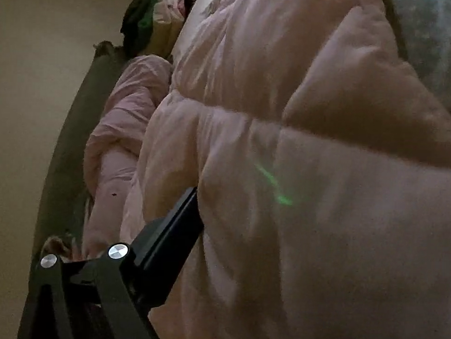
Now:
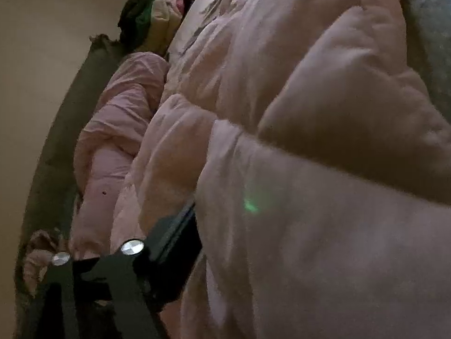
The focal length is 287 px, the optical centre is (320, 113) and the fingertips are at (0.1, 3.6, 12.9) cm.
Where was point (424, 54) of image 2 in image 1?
[399, 29]
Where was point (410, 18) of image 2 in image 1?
out of view
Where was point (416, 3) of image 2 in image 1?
out of view
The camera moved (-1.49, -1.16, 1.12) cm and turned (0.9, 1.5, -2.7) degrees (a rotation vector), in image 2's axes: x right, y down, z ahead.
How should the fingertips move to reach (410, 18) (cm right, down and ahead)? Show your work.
Match in image 1: out of view, so can't triangulate
Estimated depth ≈ 15.0 cm
Right of the camera ≈ 5.1 cm
Down from the camera ≈ -5.3 cm
From the fingertips = (right, down, depth) - fingertips = (5.1, -5.3, 15.0) - (0.1, 3.6, 12.9) = (5.0, -8.9, 2.1) cm
Between the fingers? no
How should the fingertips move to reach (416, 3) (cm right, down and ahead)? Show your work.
Match in image 1: out of view, so can't triangulate
Estimated depth ≈ 14.9 cm
Right of the camera ≈ 5.5 cm
Down from the camera ≈ -6.2 cm
From the fingertips = (right, down, depth) - fingertips = (5.5, -6.2, 14.9) - (0.1, 3.6, 12.9) = (5.4, -9.8, 2.0) cm
Between the fingers? no
